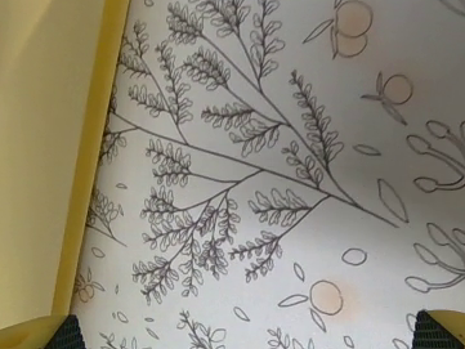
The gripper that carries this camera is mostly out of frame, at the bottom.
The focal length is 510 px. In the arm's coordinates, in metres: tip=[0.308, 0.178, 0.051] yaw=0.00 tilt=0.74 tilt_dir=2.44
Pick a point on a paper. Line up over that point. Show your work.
Paper: at (32, 159)
Spot straight below the gripper: (338, 286)
Gap right in the picture ≈ -0.094 m
Gap up in the picture ≈ 0.033 m
Picture right, in the arm's axes = (cos(yaw), sin(yaw)) = (cos(0.00), sin(0.00)) = (1.000, 0.000)
Picture up, in the arm's axes = (-sin(yaw), cos(yaw)) = (0.000, 1.000)
Move = gap right * picture right + gap up * picture up = -0.094 * (1.000, 0.000) + 0.033 * (0.000, 1.000) = (-0.094, 0.033) m
Goal = tip + move = (0.308, 0.178) + (-0.094, 0.033) = (0.214, 0.211) m
Length of the move = sqrt((-0.094)^2 + 0.033^2) = 0.100 m
Lined up to begin with (within 0.02 m)? 0.100 >= 0.02, so no
